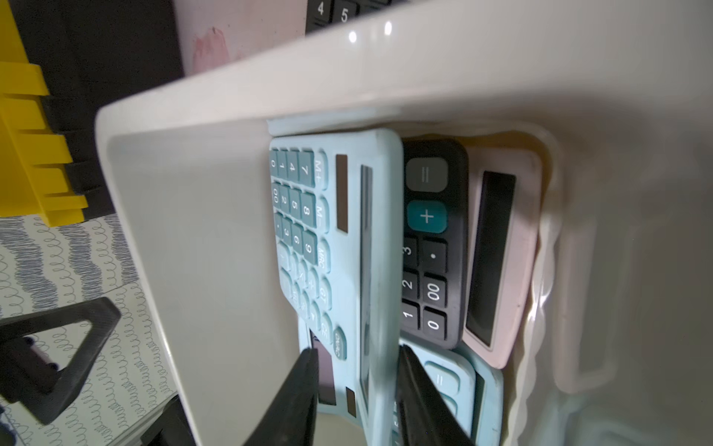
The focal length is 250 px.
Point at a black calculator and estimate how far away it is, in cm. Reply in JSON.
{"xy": [432, 247], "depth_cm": 14.6}
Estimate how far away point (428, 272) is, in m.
0.153
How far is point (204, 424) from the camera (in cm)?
18.2
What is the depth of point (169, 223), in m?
0.148
